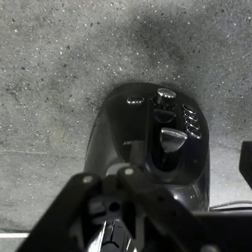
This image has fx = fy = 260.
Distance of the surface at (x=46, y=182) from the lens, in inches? 18.7
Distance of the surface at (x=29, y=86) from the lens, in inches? 14.7
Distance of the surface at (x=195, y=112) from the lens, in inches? 12.7
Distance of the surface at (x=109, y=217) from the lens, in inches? 4.7
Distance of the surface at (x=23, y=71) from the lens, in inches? 14.2
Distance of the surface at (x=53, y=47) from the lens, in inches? 13.5
